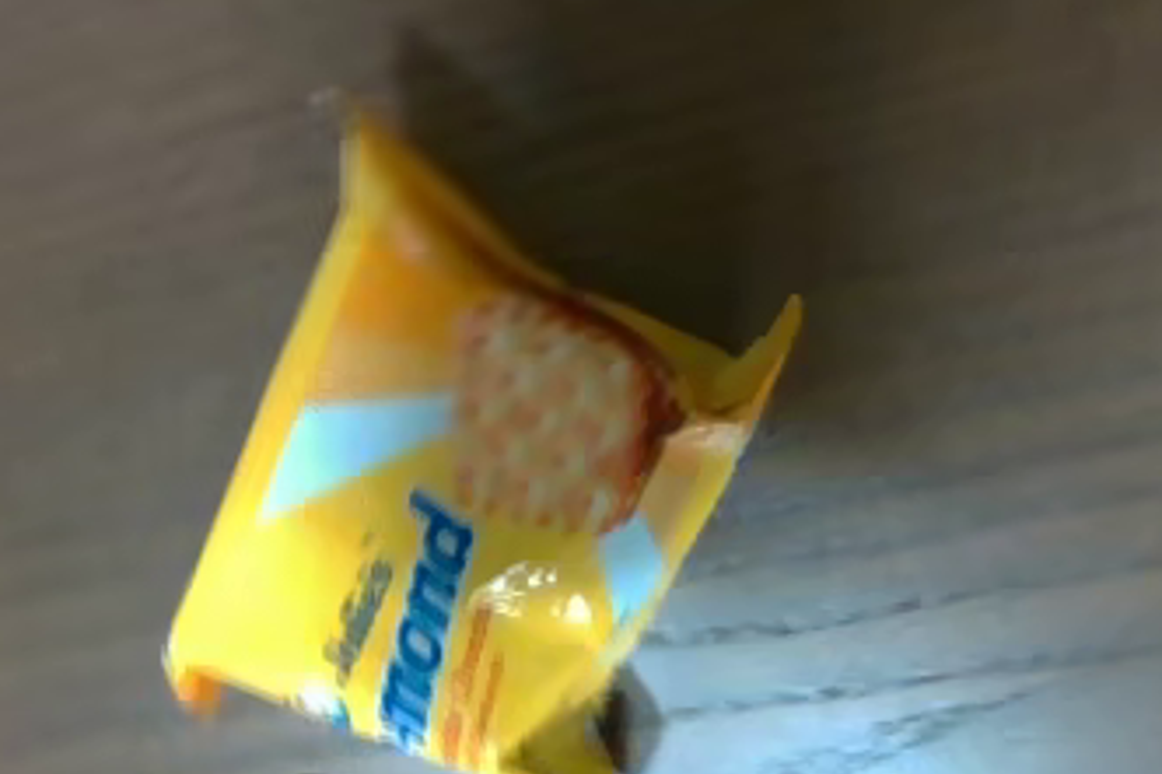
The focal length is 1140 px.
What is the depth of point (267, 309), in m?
0.147
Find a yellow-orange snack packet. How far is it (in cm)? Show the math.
Location: (502, 429)
Opposite edges: (393, 744), (554, 278)
Apparent size = sqrt((554 - 393)**2 + (744 - 278)**2) = 493 px
True size ~ 5.4 cm
Distance from the camera = focal length * true size / apparent size = 1140 * 5.4 / 493 = 12.5 cm
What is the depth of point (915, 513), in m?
0.143
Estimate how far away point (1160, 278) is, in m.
0.135
